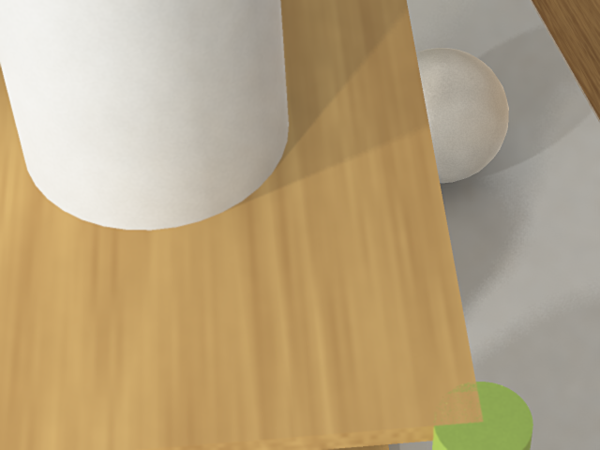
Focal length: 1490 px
(1) Between the surface at 469,76 and the surface at 366,245, what's closest to the camera?
A: the surface at 366,245
B: the surface at 469,76
Solution: A
(2) Give the 3D distance separating the surface at 341,80 and the surface at 548,144.
A: 23.6cm
B: 39.8cm
C: 66.9cm
Solution: B
(3) Determine whether the surface at 341,80 or the surface at 472,205 is closer to the camera.
A: the surface at 472,205
B: the surface at 341,80
Solution: B
(4) How far is the surface at 500,86 to the surface at 469,76?
A: 3.1cm
B: 2.1cm
Solution: B
(5) In this image, is the surface at 445,106 over 30cm away from the camera?
A: Yes
B: No
Solution: A
